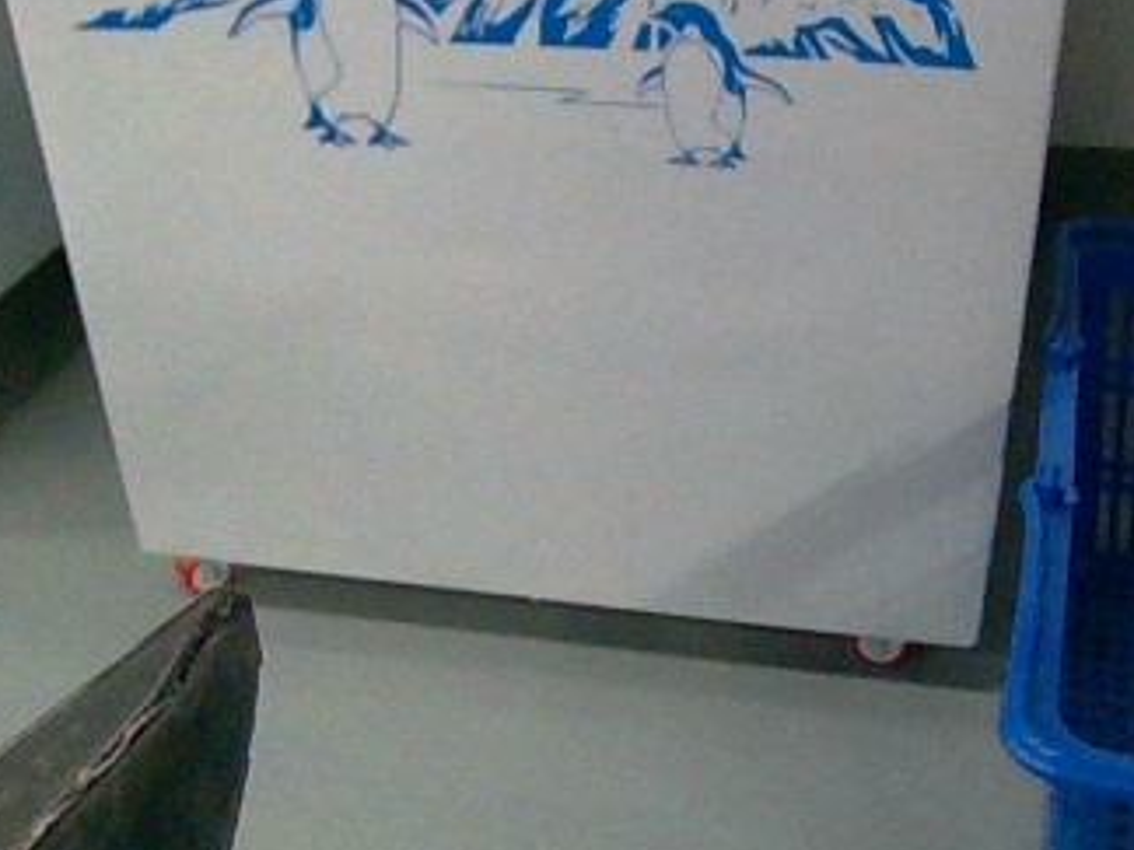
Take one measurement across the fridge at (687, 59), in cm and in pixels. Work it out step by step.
Physical size ≈ 52.2 cm
Endpoints: (22, 59), (1055, 59)
Size in the image = 1055 - 22 = 1033 px
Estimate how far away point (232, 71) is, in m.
0.701
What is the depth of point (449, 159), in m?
0.707
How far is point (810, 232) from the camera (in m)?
0.697
